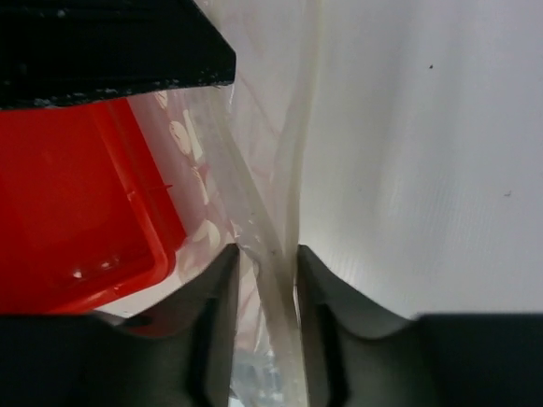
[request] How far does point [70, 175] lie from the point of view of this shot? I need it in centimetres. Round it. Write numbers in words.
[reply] Thirty-eight centimetres.
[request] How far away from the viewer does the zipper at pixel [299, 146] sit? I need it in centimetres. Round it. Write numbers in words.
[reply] Thirty-three centimetres.
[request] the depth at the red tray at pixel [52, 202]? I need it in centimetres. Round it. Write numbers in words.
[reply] Thirty-nine centimetres.
